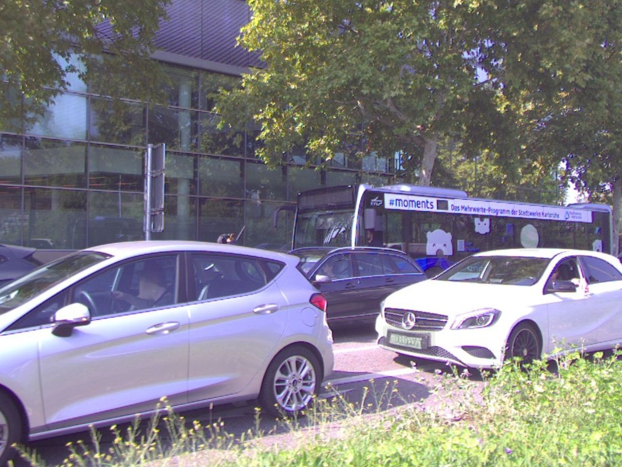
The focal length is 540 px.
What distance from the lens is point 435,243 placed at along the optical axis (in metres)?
14.4

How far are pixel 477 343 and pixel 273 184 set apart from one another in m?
28.8

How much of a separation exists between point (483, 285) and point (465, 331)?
0.97 meters

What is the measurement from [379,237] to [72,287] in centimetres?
1093

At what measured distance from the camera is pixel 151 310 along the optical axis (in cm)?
413

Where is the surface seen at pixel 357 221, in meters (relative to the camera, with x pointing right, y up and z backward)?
(1.04, 0.27, -12.78)

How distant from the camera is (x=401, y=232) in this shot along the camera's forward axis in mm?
13730

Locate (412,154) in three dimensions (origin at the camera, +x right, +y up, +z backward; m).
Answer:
(4.24, 3.25, -24.16)

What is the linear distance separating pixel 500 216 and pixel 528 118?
13829 mm

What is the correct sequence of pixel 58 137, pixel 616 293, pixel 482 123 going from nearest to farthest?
pixel 616 293 < pixel 58 137 < pixel 482 123

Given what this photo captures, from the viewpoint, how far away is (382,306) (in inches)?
272

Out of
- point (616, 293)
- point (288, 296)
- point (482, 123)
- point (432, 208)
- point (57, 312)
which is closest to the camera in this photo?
point (57, 312)

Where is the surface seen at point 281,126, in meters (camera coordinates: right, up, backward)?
(-1.17, 3.87, -20.46)

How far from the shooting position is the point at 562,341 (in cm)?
703

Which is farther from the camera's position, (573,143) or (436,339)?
(573,143)

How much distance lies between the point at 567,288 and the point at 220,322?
185 inches

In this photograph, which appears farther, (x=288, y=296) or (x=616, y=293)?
(x=616, y=293)

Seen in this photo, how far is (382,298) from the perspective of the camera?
286 inches

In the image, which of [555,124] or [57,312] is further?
[555,124]

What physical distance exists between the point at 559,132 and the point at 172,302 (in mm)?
27080

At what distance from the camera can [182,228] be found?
37056mm

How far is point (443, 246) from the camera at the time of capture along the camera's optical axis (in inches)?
577

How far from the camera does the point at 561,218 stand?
18408mm
